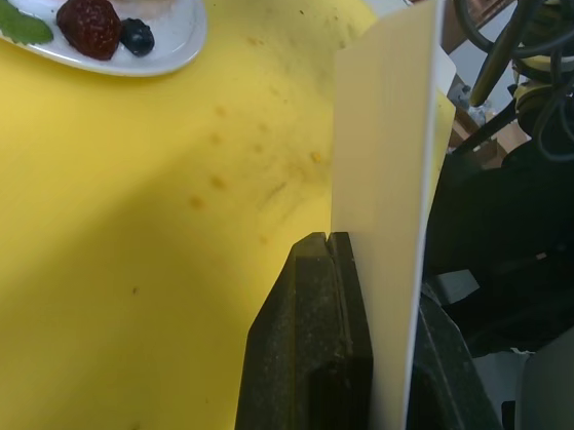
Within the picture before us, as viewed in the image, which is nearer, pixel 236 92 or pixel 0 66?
pixel 0 66

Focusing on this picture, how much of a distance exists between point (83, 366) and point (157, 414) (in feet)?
0.08

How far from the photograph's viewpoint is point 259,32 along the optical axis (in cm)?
24.5

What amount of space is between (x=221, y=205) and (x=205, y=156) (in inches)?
0.90

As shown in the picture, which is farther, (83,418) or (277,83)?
(277,83)

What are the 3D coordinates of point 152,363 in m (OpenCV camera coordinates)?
(-0.039, 0.043, 0.118)

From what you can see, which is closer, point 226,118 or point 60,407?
point 60,407

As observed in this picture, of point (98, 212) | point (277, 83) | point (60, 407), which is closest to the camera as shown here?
point (60, 407)

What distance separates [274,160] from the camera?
0.646ft

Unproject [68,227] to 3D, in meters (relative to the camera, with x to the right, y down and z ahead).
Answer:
(-0.064, 0.004, 0.120)

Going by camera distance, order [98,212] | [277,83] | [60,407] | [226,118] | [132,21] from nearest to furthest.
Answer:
1. [60,407]
2. [98,212]
3. [132,21]
4. [226,118]
5. [277,83]

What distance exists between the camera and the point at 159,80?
6.79 inches

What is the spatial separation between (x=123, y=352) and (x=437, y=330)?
0.09 m

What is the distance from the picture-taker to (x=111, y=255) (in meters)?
0.12

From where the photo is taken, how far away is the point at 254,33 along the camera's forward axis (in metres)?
0.24

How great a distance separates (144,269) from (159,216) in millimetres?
21

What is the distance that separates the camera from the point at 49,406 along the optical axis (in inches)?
3.90

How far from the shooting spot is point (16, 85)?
132 mm

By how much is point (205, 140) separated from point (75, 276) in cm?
8.0

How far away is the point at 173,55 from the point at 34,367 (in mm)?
125

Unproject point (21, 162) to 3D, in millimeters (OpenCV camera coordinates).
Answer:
(-78, -15, 121)

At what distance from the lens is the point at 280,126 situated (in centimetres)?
21.3

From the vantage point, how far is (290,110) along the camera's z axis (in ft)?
0.74
